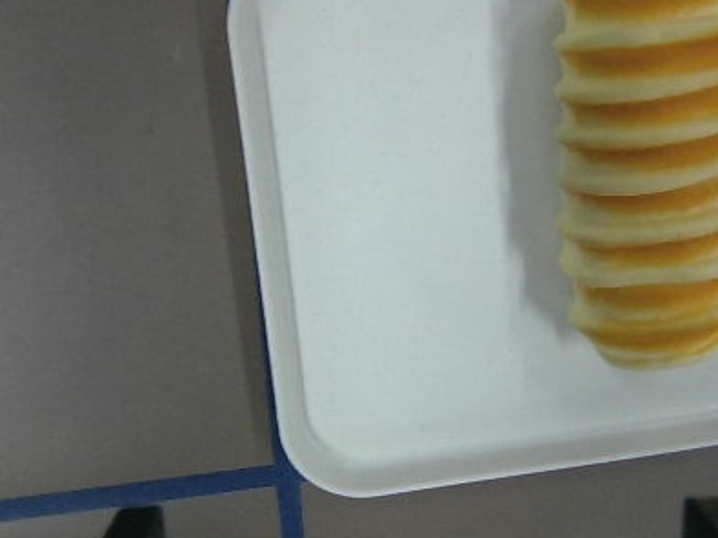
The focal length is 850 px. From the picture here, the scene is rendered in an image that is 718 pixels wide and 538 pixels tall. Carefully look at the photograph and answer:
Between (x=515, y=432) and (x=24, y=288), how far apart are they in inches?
8.04

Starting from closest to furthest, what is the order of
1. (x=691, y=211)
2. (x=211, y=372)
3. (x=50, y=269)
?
(x=691, y=211) < (x=50, y=269) < (x=211, y=372)

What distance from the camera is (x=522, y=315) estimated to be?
1.126ft

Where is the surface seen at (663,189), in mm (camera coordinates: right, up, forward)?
(102, 27, 283)

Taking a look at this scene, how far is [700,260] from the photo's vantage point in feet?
0.961

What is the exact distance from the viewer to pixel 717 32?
270 millimetres

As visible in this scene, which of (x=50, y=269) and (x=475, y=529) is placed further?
(x=475, y=529)

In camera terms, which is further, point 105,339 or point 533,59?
point 105,339

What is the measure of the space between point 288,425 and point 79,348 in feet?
0.282

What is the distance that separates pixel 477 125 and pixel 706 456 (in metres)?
0.184

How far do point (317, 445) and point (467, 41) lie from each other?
17.0 centimetres

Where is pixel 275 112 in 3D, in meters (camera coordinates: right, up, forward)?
(-0.030, 0.057, 0.305)

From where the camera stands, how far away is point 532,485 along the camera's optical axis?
0.373 meters

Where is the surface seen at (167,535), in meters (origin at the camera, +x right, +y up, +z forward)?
(-0.080, -0.111, 0.362)

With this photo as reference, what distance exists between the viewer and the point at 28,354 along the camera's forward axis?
32.8cm

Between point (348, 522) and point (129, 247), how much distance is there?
0.150 metres

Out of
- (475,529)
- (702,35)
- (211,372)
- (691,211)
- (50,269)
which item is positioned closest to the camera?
(702,35)

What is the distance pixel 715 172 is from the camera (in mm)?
284

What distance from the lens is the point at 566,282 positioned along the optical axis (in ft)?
1.116

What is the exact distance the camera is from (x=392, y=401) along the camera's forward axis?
13.77 inches

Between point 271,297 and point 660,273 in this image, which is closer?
point 660,273

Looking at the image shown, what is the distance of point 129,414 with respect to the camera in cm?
34.1

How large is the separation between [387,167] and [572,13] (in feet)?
0.279
